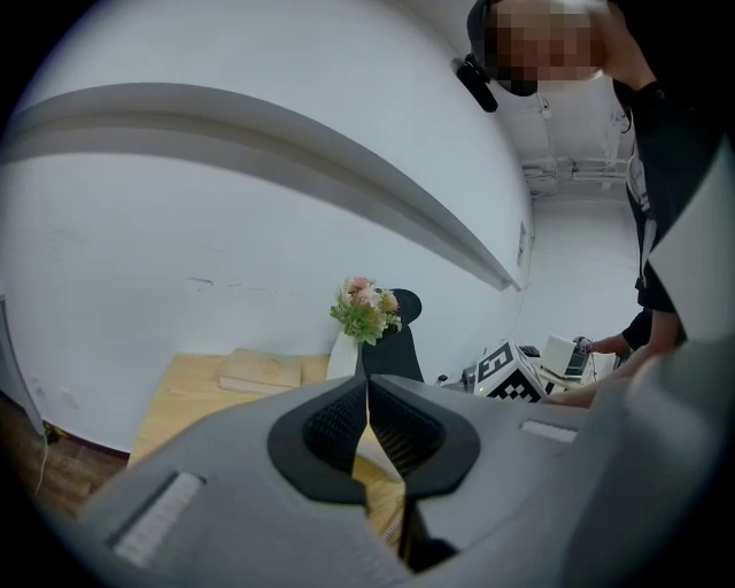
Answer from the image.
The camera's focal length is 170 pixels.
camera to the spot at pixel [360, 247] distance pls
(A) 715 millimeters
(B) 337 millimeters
A
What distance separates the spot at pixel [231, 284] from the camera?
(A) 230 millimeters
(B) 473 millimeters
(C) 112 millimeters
B
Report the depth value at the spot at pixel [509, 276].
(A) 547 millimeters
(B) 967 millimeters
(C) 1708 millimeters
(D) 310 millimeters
C
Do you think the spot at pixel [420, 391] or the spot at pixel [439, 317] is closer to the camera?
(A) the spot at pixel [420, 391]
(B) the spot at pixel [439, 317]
A
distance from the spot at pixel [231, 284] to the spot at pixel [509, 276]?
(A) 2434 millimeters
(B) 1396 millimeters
A
